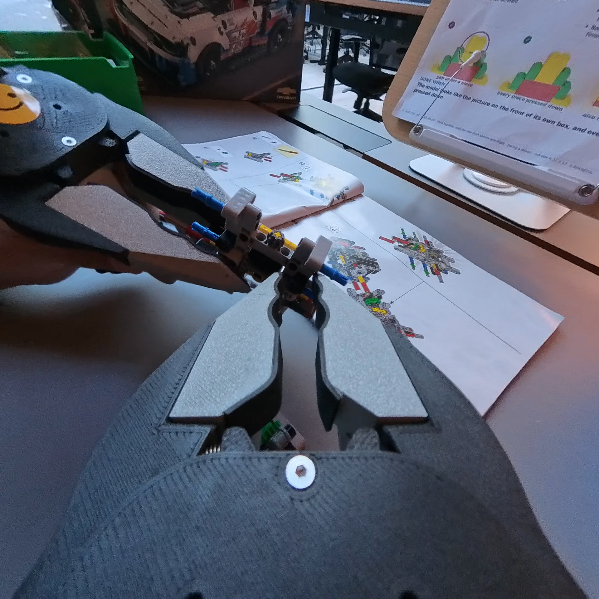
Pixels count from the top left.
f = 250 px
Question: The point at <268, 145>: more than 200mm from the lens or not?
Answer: yes

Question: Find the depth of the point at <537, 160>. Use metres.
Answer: 0.278

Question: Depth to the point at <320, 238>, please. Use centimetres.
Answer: 13.5

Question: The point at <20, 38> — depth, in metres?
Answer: 0.400

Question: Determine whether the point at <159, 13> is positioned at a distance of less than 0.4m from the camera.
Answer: no

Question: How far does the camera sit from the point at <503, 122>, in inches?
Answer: 11.4

